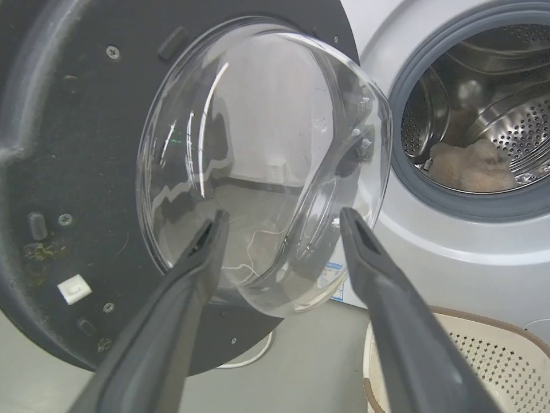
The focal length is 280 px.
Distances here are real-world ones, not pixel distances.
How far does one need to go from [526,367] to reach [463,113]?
0.61m

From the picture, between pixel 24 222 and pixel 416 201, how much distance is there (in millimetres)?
557

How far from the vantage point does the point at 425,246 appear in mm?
548

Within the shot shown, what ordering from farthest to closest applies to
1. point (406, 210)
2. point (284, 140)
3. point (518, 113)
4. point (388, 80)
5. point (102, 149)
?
point (518, 113), point (406, 210), point (388, 80), point (284, 140), point (102, 149)

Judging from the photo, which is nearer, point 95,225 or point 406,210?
point 95,225

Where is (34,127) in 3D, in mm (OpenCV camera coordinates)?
(-137, -45, 159)

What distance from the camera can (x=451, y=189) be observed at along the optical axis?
1.840 feet

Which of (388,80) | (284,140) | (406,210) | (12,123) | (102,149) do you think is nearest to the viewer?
(12,123)

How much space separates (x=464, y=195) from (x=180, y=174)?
546mm

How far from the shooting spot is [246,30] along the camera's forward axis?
0.23 m

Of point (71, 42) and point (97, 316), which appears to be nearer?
point (71, 42)

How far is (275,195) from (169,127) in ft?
0.37

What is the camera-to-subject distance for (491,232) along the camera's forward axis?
1.604 feet

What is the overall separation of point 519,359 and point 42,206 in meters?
0.72

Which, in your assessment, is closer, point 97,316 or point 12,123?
point 12,123

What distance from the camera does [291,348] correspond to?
66.3 centimetres

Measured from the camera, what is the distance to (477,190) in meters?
0.60

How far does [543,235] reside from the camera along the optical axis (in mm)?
448

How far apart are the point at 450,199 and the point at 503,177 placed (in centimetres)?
16.8

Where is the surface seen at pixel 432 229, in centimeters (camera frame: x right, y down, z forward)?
(31.2, 4.7, 53.7)

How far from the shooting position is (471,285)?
53.6 centimetres

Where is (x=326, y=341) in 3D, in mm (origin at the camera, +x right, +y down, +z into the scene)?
(123, 321, 664)

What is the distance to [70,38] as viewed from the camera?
6.24 inches
